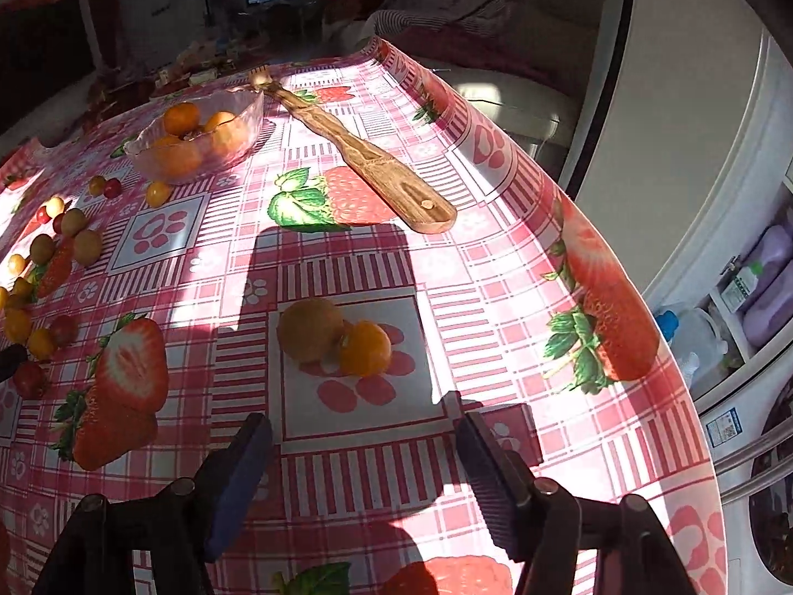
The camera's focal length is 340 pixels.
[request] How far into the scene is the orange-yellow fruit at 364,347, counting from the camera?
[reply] Relative to the camera, the orange-yellow fruit at 364,347 sits at a depth of 0.126 m.
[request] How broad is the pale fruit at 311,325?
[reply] Side to side, the width of the pale fruit at 311,325 is about 0.028 m.
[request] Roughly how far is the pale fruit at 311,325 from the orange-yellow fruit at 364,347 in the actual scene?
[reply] The orange-yellow fruit at 364,347 lies at a distance from the pale fruit at 311,325 of about 0.024 m.
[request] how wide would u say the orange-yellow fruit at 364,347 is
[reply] The breadth of the orange-yellow fruit at 364,347 is about 0.020 m.
